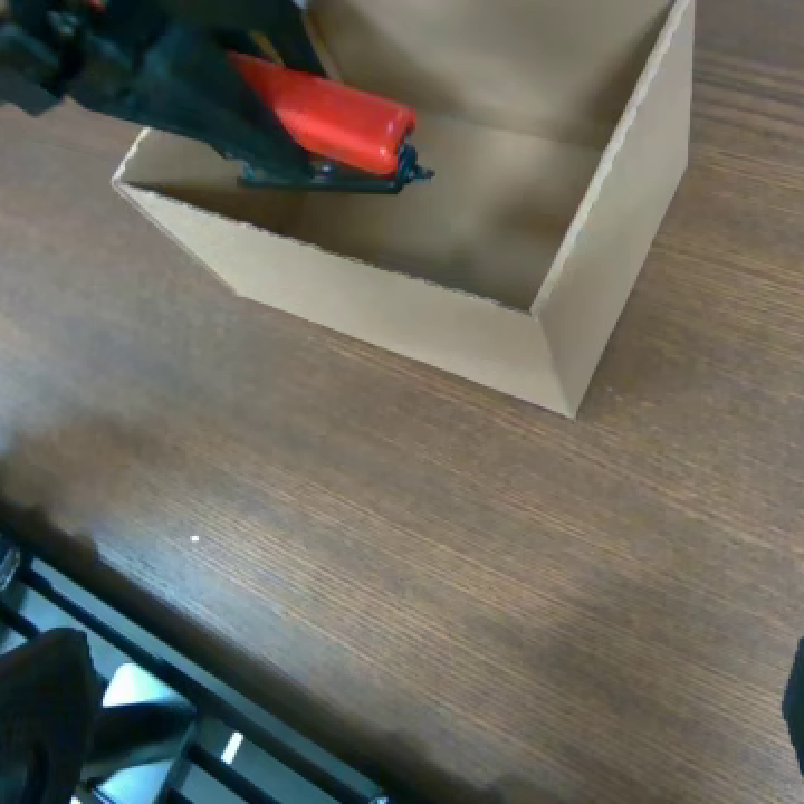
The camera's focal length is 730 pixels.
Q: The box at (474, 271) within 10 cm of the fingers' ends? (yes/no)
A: no
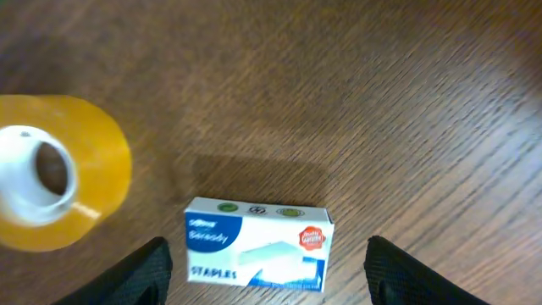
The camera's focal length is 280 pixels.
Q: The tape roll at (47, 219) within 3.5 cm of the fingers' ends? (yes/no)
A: no
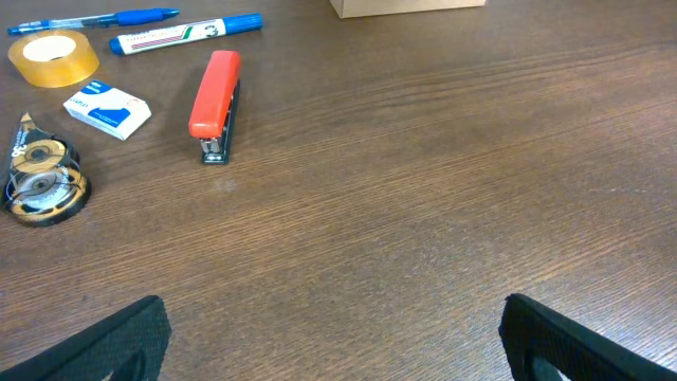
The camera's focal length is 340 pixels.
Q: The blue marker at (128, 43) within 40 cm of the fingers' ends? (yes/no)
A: yes
